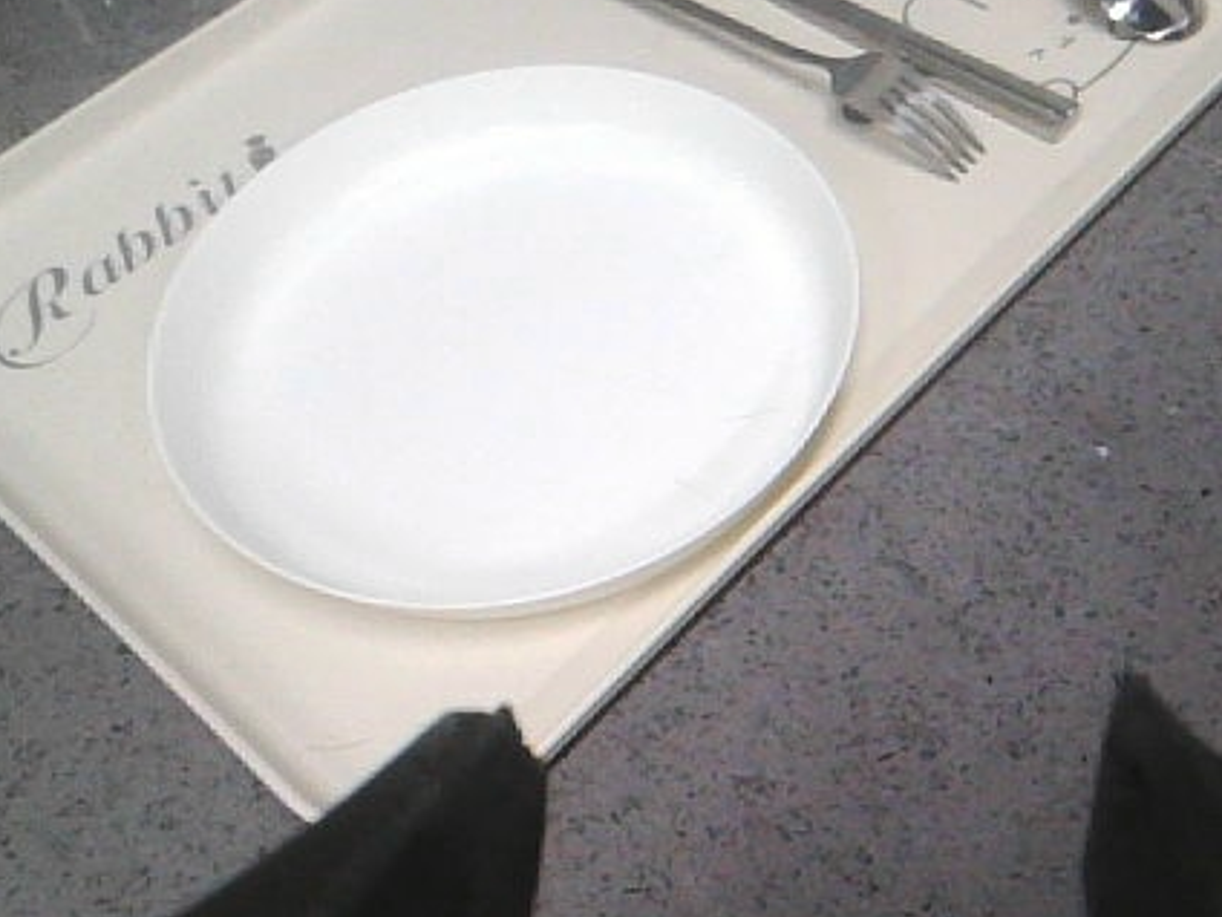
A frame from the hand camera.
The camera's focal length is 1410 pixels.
Q1. With the camera held level facing north, which way from centre lies the tray at (27, 278), west or east?
A1. west

Q2. Does a rightward nudge carry the tray at (27, 278) away from the centre or toward the centre of the image?
A2. toward the centre

